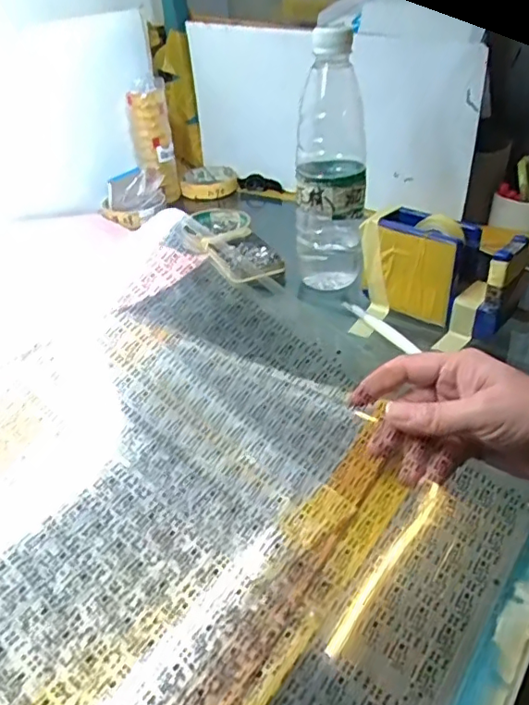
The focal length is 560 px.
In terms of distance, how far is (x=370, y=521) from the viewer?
311 millimetres

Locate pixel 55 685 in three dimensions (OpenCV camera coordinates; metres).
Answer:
(-0.086, 0.137, 0.232)

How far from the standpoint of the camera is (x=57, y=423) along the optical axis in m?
0.326

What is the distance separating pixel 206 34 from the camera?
0.769m

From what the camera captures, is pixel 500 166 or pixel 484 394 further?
pixel 500 166

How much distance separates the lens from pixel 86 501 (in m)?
0.295

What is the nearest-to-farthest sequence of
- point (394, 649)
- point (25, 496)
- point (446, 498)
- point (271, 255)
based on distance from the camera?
point (394, 649) < point (25, 496) < point (446, 498) < point (271, 255)

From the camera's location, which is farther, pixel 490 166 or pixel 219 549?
pixel 490 166

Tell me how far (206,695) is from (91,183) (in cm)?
95.2

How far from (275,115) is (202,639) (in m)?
0.631

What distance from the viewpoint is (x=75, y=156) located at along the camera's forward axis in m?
1.012

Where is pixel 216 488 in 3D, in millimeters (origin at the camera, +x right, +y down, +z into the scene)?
(-27, 76, 314)

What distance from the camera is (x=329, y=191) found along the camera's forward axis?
50.7 cm

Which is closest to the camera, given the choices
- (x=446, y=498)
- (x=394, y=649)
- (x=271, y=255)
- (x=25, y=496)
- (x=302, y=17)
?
(x=394, y=649)

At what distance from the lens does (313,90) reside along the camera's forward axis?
1.638 ft

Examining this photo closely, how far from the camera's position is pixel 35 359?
0.352 metres

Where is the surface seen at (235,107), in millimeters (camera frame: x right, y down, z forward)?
(-41, -341, 786)

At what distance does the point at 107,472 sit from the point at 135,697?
112mm

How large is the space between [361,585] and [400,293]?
0.974 feet

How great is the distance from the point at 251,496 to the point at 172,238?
19.0 cm

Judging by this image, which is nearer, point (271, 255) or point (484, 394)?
point (484, 394)

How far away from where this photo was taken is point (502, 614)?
0.950 ft

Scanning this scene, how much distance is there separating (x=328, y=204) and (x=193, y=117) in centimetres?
44.7
